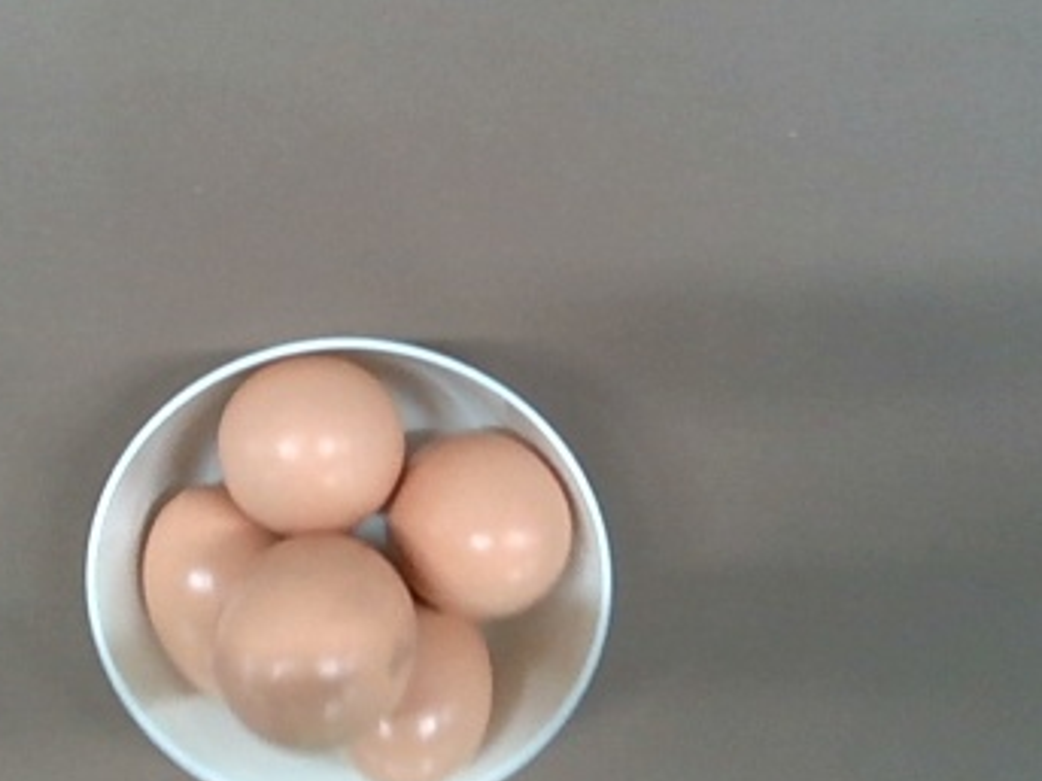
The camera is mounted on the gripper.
- When resizing the outline of the egg located at (320, 618) to match the white round bowl located at (548, 645), would a scale factor above 1 be an error?
- no
- In the sentence 'the egg located at (320, 618) is ___ than the white round bowl located at (548, 645)', which word makes the sentence false, smaller or bigger?
- bigger
